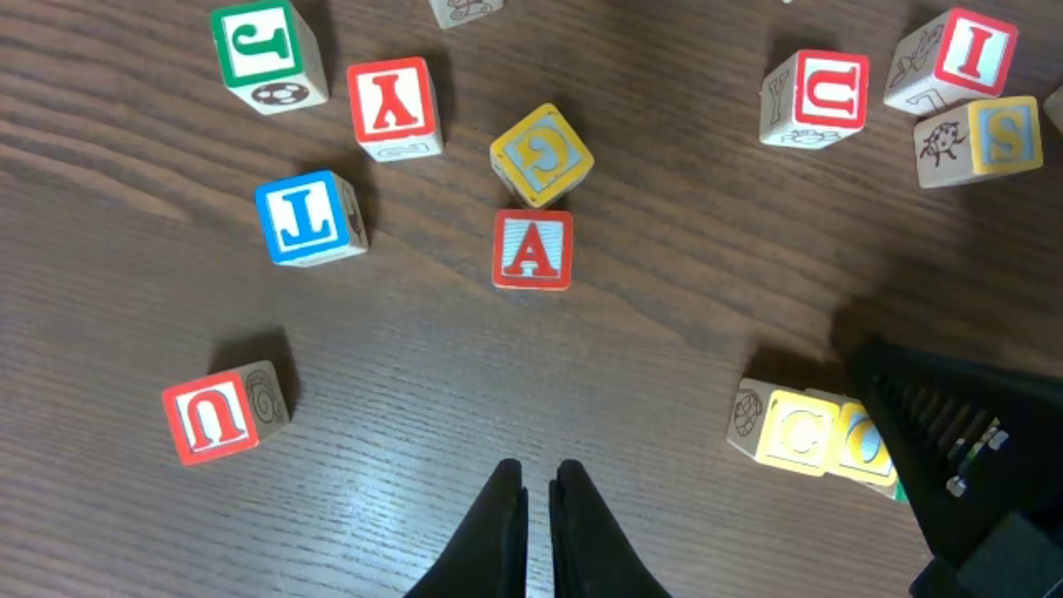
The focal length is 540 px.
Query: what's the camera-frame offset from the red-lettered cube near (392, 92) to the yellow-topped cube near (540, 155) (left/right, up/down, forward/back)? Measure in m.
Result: 0.056 right, 0.023 down and 0.004 forward
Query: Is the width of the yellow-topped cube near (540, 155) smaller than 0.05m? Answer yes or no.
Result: yes
